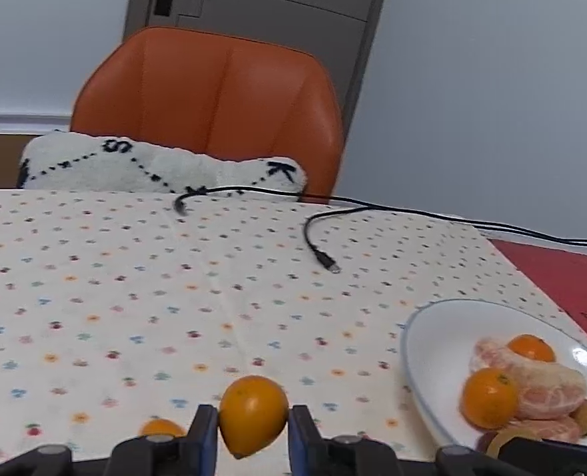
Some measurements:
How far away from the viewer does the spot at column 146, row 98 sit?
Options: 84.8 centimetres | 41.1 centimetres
84.8 centimetres
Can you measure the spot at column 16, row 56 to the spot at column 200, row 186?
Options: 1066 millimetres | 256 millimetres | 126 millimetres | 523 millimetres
1066 millimetres
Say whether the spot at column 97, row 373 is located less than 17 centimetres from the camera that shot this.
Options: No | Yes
No
